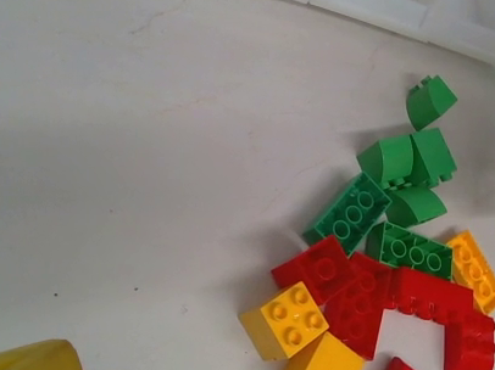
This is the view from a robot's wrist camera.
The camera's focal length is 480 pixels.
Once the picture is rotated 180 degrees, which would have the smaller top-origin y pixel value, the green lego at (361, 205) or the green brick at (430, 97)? the green lego
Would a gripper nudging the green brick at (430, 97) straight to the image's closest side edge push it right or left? right
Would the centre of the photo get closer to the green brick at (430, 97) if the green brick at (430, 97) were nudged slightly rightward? no
